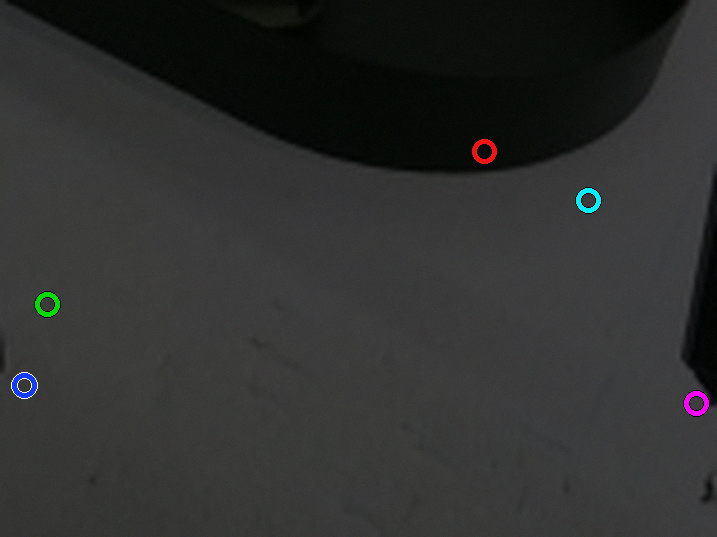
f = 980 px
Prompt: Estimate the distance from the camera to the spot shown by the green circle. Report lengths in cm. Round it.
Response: 20cm or so.

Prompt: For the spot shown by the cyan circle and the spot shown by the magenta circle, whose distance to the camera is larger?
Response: The spot shown by the cyan circle lies farther out.

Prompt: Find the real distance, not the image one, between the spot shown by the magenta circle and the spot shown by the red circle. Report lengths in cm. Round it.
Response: The distance is about 7cm.

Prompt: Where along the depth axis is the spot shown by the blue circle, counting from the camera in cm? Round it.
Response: The depth is 18cm.

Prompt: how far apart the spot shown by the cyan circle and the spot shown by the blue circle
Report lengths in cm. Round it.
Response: Roughly 14cm in a straight line.

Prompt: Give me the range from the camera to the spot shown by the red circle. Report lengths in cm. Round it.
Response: The camera is 23cm from the spot shown by the red circle.

